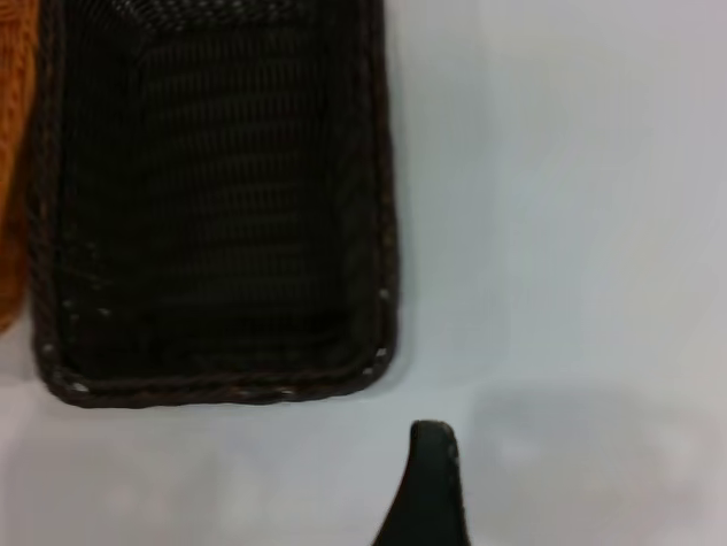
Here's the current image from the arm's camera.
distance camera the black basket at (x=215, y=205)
49.3 centimetres.
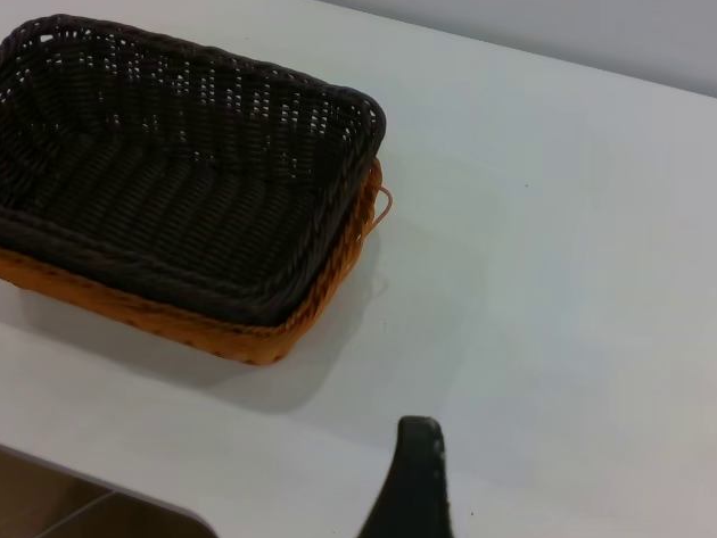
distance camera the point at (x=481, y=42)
77.4 centimetres.
